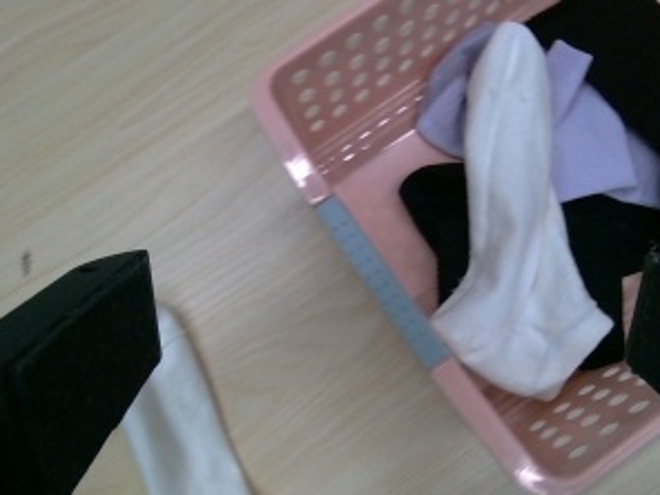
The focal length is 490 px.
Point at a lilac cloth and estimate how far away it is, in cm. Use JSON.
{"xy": [607, 163], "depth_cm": 26.2}
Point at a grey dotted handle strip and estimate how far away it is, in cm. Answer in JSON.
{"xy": [400, 306], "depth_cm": 19.0}
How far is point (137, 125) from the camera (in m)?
0.301
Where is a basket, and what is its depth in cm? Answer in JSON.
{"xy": [337, 94], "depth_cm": 25.6}
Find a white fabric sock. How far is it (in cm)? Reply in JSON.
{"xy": [520, 322], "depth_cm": 22.6}
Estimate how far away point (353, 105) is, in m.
0.273
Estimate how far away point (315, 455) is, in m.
0.264
